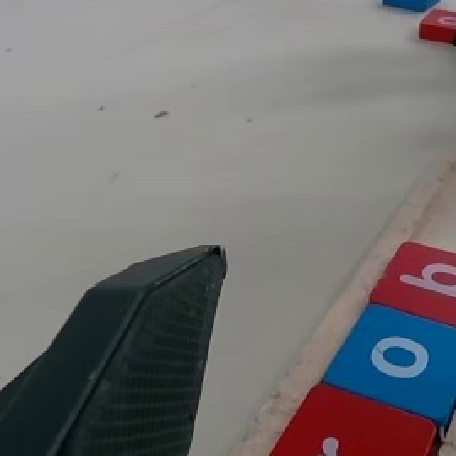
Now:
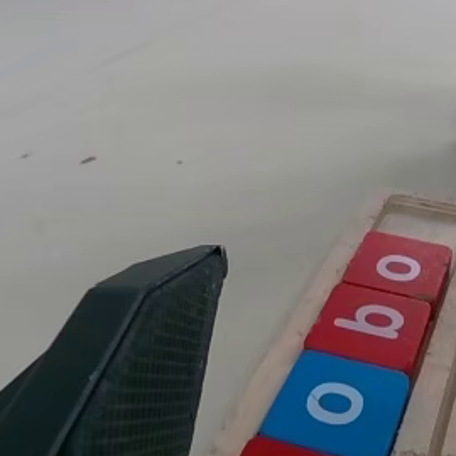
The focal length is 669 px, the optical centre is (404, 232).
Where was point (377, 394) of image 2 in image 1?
[442, 351]
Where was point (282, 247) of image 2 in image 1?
[349, 205]
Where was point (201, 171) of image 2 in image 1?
[270, 129]
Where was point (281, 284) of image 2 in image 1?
[346, 241]
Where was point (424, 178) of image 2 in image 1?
out of view
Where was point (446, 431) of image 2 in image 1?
out of view
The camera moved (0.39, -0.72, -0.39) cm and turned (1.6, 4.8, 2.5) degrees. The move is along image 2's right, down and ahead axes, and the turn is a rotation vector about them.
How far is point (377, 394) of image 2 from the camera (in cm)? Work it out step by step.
In image 1: (442, 351)
Lens distortion: small
Without the rotation = (442, 351) rotated by (-1.6, -4.8, -2.5) degrees = (392, 370)
Disparity in y = 370 - 394 = -24 px
Pixels from centre = 370 - 232 = 138 px
Depth = (focal length × move down - pixels from centre × move ahead) / disparity = (669 × (-0.72) - 138 × (-0.39)) / (-24) = (-481.68 - (-53.82)) / (-24) = -427.86 / (-24) = 17.8 cm
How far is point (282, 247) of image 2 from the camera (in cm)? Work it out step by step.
In image 1: (349, 205)
Lens distortion: small
Without the rotation = (349, 205) rotated by (-1.6, -4.8, -2.5) degrees = (291, 227)
Disparity in y = 227 - 247 = -20 px
Pixels from centre = 227 - 232 = -5 px
Depth = (focal length × move down - pixels from centre × move ahead) / disparity = (669 × (-0.72) - (-5) × (-0.39)) / (-20) = (-481.68 - 1.95) / (-20) = -483.63 / (-20) = 24.2 cm
